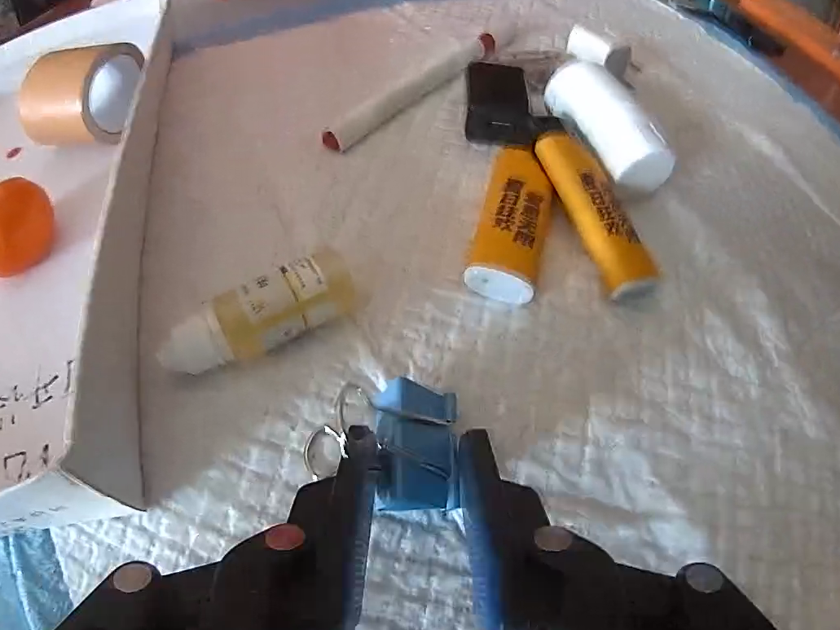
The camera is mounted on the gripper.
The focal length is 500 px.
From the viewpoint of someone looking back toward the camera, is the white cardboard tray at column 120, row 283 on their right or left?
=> right
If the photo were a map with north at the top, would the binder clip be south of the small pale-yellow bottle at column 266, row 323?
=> yes
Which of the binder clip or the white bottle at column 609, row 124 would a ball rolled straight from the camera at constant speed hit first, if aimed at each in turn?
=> the binder clip
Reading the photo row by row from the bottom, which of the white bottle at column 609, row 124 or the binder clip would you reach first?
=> the binder clip
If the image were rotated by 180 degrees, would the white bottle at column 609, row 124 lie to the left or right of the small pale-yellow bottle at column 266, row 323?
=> left
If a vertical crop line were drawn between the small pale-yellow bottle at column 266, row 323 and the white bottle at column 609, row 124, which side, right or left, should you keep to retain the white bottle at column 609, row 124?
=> right
